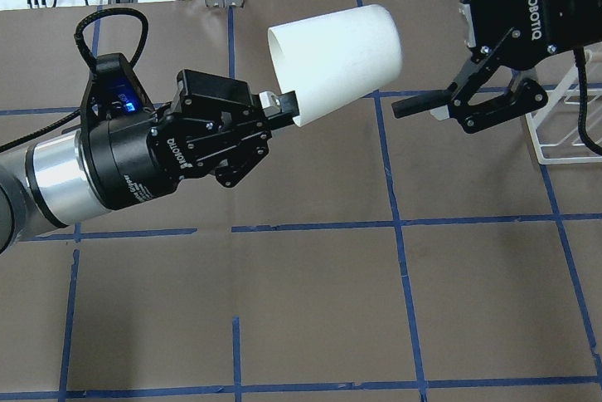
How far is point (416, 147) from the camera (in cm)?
92.6
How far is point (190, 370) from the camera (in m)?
0.799
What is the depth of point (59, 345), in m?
0.826
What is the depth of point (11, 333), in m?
0.834
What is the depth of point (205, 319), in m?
0.828
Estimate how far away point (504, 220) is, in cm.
86.5
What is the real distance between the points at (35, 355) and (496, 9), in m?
0.699
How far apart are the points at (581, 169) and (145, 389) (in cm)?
73.9
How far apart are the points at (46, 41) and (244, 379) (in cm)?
70.3
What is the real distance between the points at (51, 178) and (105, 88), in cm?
9.9
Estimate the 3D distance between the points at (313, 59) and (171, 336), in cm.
51.4
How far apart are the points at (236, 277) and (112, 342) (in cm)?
20.1
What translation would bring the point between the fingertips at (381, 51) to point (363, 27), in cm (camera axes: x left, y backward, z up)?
1.8, 2.0, 1.0
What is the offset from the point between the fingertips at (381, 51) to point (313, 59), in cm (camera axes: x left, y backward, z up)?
5.4, 2.3, -1.3
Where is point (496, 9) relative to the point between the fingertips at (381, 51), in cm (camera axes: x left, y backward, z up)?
-6.8, 3.5, 1.7
